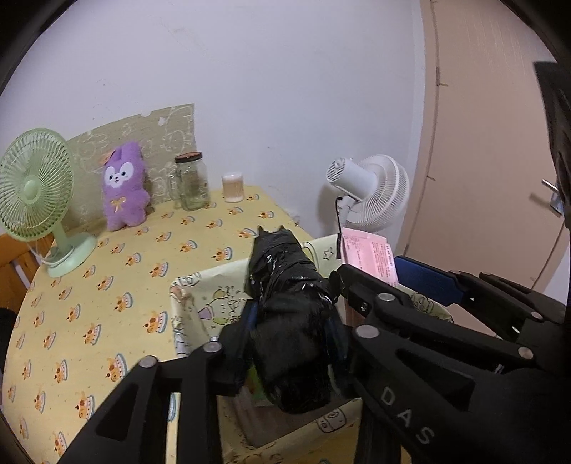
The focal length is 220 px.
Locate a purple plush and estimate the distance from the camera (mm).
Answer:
[123, 186], 411 mm

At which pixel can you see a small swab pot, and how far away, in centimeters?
[233, 182], 53.3 centimeters

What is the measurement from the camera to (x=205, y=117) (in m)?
0.510

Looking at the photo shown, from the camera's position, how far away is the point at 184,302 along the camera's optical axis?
0.164m

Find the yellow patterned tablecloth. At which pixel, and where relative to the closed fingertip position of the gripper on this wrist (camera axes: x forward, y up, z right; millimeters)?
(107,286), offset (156, -29, -317)

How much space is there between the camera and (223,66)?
0.440 metres

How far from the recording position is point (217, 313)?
0.665ft

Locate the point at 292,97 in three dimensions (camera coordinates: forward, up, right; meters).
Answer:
(0.583, 0.486, 0.014)

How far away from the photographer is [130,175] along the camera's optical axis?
1.374 feet

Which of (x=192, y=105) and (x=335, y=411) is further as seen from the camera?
(x=192, y=105)

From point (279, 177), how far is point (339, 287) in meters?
0.666

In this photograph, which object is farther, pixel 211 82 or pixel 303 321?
pixel 211 82

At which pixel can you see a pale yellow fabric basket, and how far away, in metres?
(211, 303), 0.194 metres

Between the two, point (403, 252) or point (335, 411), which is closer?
point (335, 411)

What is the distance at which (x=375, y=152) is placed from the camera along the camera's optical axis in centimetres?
85.2

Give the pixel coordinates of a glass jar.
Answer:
[191, 182]

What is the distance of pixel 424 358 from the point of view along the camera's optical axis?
0.149 feet

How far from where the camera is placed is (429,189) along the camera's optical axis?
0.942 m

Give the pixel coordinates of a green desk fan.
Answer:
[32,193]

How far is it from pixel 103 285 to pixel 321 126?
777 millimetres

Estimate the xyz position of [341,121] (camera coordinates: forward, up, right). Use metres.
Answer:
(0.703, 0.480, 0.201)

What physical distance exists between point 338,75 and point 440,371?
86.7cm

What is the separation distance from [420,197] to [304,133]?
2.445ft
